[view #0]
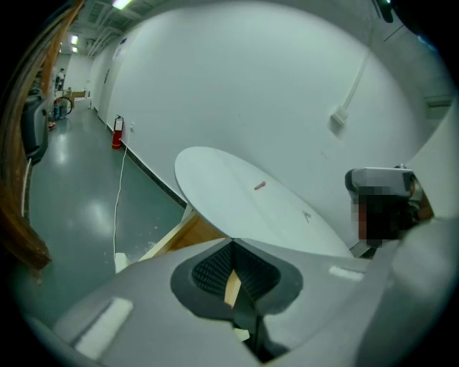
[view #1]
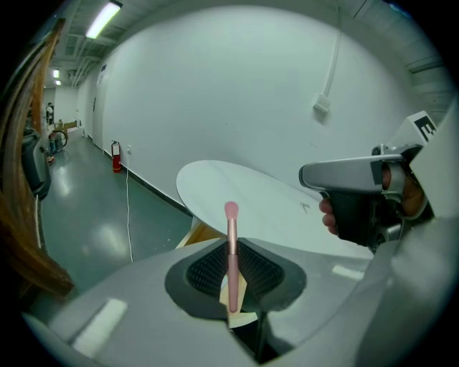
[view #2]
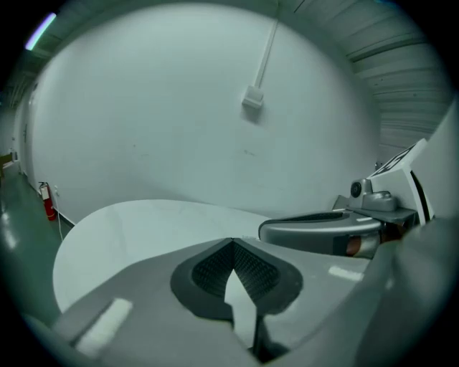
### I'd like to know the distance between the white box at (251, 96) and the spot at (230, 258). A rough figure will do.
approximately 57 centimetres

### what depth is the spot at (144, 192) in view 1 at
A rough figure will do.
approximately 112 centimetres

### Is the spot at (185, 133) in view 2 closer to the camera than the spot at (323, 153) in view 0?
yes

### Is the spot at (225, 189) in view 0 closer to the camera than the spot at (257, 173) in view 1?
yes

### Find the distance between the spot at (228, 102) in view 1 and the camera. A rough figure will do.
approximately 62 centimetres

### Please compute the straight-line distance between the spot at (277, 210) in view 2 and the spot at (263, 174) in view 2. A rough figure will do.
approximately 27 centimetres

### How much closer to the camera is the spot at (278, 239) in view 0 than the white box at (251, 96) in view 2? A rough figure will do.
17 centimetres

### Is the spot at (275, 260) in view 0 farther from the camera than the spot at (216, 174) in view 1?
no

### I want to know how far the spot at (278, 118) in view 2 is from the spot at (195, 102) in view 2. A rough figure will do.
approximately 41 centimetres

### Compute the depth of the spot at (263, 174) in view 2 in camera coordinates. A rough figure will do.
approximately 57 centimetres

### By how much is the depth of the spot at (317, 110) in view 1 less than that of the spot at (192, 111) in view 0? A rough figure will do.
21 centimetres

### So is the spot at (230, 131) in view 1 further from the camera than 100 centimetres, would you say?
no

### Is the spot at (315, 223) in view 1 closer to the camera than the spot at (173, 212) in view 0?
yes

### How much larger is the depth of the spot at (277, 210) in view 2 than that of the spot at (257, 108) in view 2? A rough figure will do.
approximately 22 centimetres

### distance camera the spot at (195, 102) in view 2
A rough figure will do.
approximately 41 centimetres

